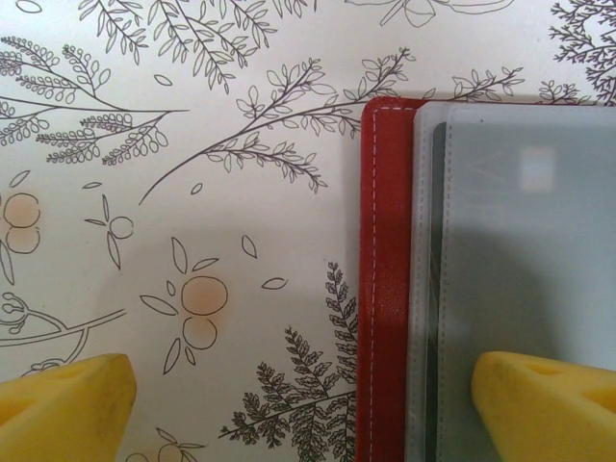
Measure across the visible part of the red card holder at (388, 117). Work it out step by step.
Real size: about 1.3 cm
Opposite edges: (360, 278), (409, 281)
Size in pixels = sqrt((409 - 360)^2 + (281 - 278)^2) = 49 px
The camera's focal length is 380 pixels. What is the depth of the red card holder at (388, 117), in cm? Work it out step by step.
Distance from the camera = focal length * real size / size in pixels = 380 * 1.3 / 49 = 10.1 cm
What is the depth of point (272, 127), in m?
0.107
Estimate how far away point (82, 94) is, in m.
0.109
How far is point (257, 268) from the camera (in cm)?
10.3
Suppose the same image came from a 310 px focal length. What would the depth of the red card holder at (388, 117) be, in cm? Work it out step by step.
Distance from the camera = focal length * real size / size in pixels = 310 * 1.3 / 49 = 8.2 cm
